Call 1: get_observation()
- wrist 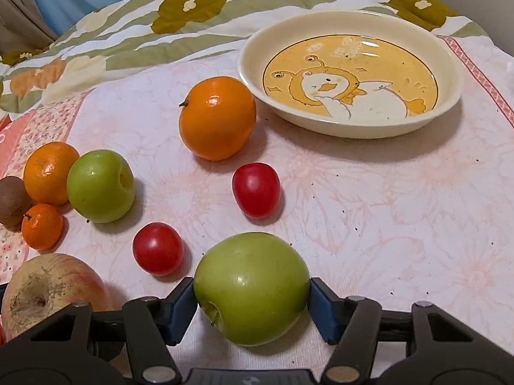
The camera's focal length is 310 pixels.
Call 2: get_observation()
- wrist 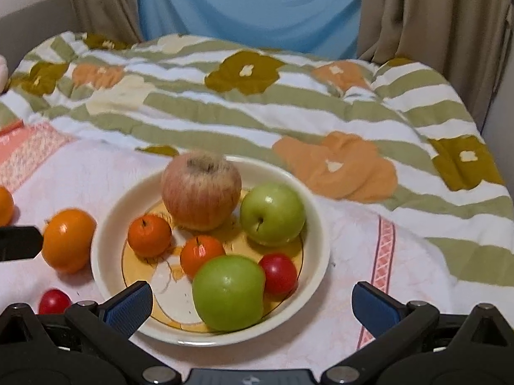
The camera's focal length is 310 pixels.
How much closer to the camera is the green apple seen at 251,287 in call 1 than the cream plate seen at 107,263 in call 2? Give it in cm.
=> 12.5
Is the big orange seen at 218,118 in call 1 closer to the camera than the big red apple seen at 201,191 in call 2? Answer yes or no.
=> Yes
